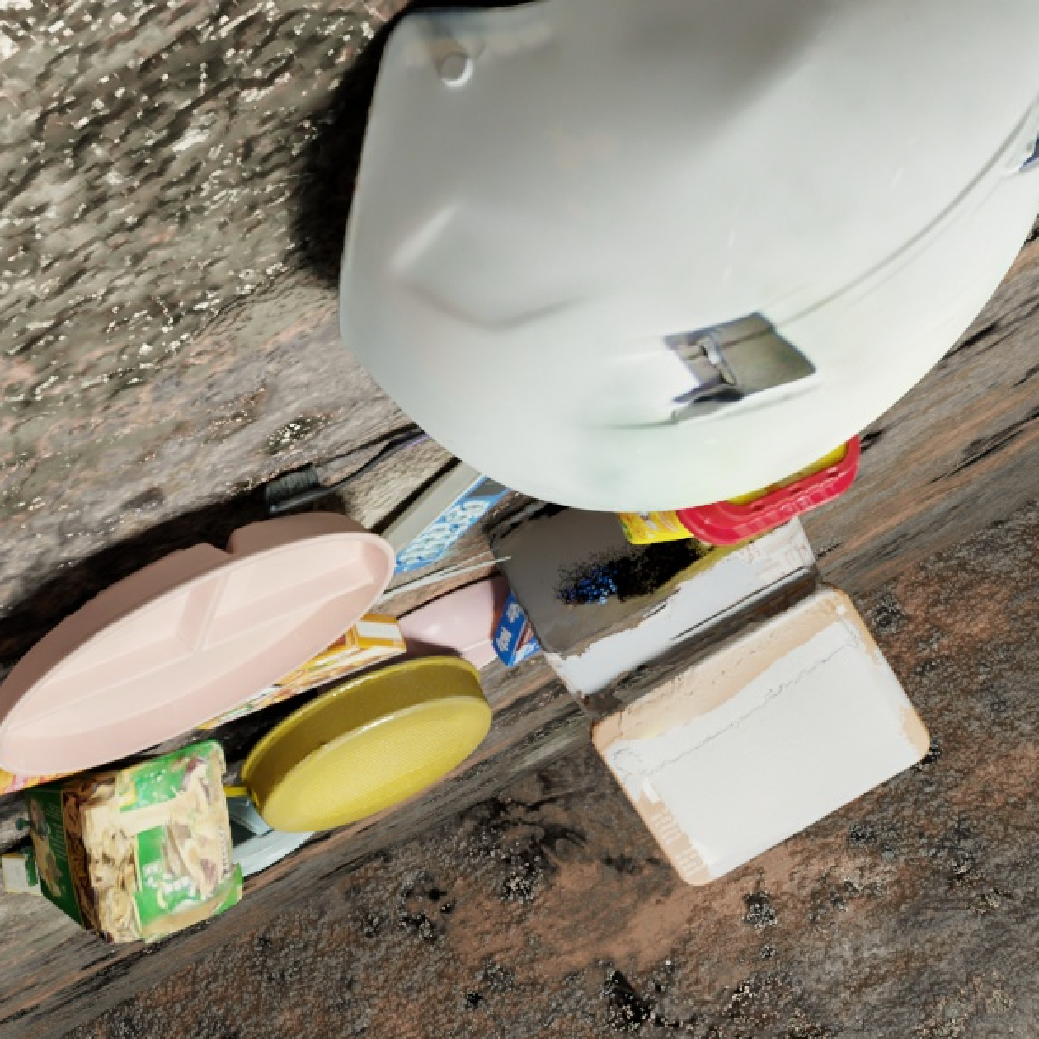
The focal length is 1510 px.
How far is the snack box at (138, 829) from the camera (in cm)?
102.1
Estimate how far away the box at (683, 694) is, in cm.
94.4
